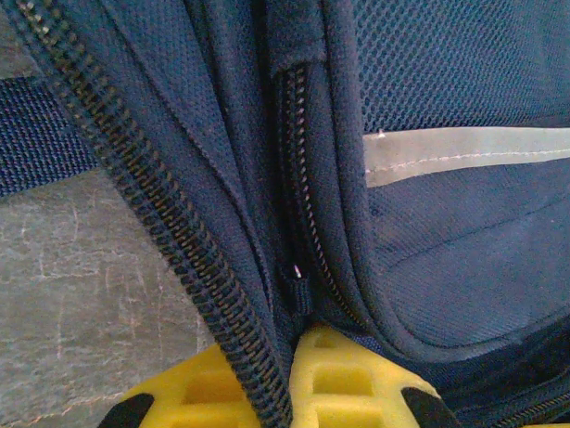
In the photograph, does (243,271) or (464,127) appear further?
(464,127)

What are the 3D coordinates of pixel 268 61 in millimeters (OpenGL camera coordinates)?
(-3, 28, -67)

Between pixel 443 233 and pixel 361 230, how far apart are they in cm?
3.2

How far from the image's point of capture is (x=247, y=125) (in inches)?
2.63

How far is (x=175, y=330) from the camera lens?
10.6 centimetres

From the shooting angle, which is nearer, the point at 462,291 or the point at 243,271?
the point at 243,271

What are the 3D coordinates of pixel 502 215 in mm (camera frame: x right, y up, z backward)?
(63, -1, -105)

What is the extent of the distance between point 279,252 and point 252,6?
0.152ft

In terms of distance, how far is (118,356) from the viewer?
0.097 metres

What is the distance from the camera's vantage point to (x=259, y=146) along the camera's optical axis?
6.9 centimetres

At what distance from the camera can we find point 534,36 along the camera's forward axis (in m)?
0.104

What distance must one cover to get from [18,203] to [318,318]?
77 millimetres

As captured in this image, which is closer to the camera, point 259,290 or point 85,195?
point 259,290

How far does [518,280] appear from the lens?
106mm

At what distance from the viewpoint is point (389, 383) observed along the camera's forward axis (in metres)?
0.064

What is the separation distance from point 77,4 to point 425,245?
8.1cm

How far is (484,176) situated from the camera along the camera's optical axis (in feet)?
0.318

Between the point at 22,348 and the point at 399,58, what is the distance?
10.8 centimetres

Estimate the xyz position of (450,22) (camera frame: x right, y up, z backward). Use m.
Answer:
(0.039, 0.045, -0.084)

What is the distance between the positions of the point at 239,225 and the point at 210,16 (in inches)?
1.39

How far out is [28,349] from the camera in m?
0.086
